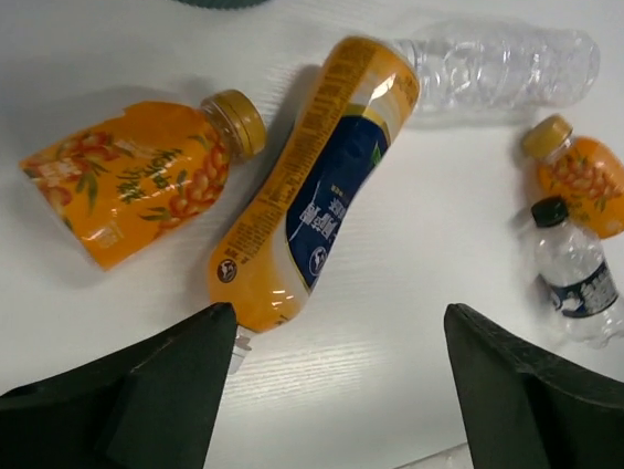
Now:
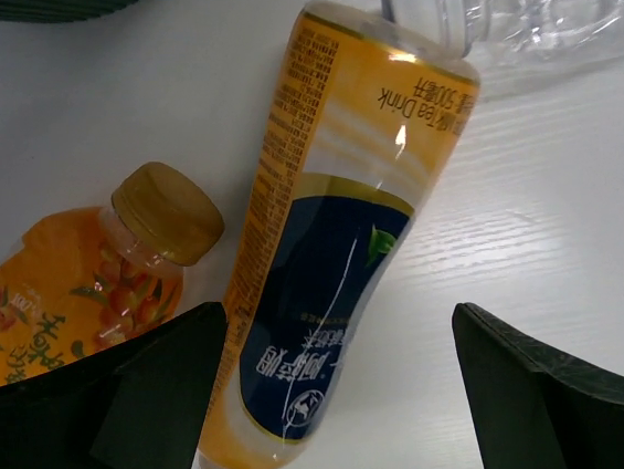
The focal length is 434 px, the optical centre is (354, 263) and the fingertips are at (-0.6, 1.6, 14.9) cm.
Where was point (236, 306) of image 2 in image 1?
[287, 179]
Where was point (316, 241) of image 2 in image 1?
[350, 141]
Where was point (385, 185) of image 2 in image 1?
[387, 121]
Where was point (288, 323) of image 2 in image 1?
[324, 188]
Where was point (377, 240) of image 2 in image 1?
[375, 152]
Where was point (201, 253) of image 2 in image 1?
[254, 152]
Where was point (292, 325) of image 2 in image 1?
[326, 191]
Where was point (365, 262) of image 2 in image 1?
[367, 165]
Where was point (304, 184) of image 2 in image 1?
[349, 108]
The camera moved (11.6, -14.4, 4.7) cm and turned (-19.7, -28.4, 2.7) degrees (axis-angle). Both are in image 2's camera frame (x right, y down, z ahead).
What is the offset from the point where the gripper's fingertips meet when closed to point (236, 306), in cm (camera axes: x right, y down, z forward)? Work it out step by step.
In image 1: (287, 179)
Lens distortion: small
Without the rotation = (287, 179) rotated by (19.7, 28.4, -2.7) degrees = (509, -8)
Parallax in y = -8 − 306 = -314 px
Pixels from centre = -8 − 263 = -271 px
Depth = (focal length × move down − pixels from centre × move ahead) ÷ parallax = (434 × (-14.4) − (-271) × 4.7) ÷ (-314) = (-6249.6 − (-1273.7)) ÷ (-314) = -4975.9 ÷ (-314) = 15.8 cm
Right of the camera = (x − centre x) × depth ÷ focal length = (236 − 354) × 15.8 ÷ 434 = -4.3 cm
Down from the camera = (y − centre y) × depth ÷ focal length = (306 − 263) × 15.8 ÷ 434 = 1.6 cm
From the fingertips = (right, down, depth) − fingertips = (-4.3, 1.6, 15.8) − (-0.6, 1.6, 14.9) = (-3.7, 0.0, 0.9) cm
Between the fingers? maybe
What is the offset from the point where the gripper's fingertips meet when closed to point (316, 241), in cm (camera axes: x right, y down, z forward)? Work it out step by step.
In image 1: (350, 141)
Lens distortion: small
Without the rotation = (350, 141) rotated by (19.7, 28.4, -2.7) degrees = (597, -89)
Parallax in y = -89 − 241 = -330 px
Pixels from centre = -89 − 263 = -352 px
Depth = (focal length × move down − pixels from centre × move ahead) ÷ parallax = (434 × (-14.4) − (-352) × 4.7) ÷ (-330) = (-6249.6 − (-1654.4)) ÷ (-330) = -4595.2 ÷ (-330) = 13.9 cm
Right of the camera = (x − centre x) × depth ÷ focal length = (316 − 354) × 13.9 ÷ 434 = -1.2 cm
Down from the camera = (y − centre y) × depth ÷ focal length = (241 − 263) × 13.9 ÷ 434 = -0.7 cm
From the fingertips = (right, down, depth) − fingertips = (-1.2, -0.7, 13.9) − (-0.6, 1.6, 14.9) = (-0.6, -2.3, -1.0) cm
Between the fingers? no
